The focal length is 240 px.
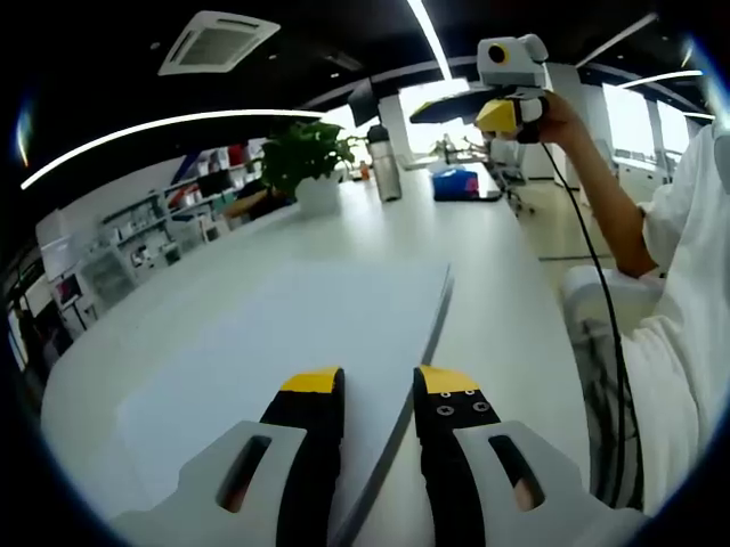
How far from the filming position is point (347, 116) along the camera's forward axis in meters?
4.89

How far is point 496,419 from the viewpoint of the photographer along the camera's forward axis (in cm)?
6.1

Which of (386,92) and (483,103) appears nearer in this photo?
(483,103)

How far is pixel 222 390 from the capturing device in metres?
0.14

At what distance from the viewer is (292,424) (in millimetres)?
64

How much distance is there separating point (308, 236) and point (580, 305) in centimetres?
55.0

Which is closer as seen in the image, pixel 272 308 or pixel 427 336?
pixel 427 336

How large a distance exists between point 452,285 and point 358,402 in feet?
0.49

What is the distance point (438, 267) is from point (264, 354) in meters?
0.19

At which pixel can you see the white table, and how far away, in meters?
(502, 285), 0.206 meters

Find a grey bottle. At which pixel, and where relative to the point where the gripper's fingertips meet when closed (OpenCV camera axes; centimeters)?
[386,163], offset (3.1, -35.5, 53.8)

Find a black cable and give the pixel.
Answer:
(608, 296)

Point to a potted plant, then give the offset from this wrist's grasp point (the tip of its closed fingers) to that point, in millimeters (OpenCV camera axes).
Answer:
(302, 160), offset (-216, -370, 521)

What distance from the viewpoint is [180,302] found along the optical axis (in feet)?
1.16

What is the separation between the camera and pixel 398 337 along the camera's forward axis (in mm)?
166

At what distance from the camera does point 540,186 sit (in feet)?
13.46

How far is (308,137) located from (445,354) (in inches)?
27.00

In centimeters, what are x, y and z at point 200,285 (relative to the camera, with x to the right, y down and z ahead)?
(-37.9, 3.9, 41.7)

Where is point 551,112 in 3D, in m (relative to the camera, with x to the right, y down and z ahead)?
(0.213, -0.189, 0.188)

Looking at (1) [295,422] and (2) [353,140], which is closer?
(1) [295,422]

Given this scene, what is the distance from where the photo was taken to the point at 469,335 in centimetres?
16.2
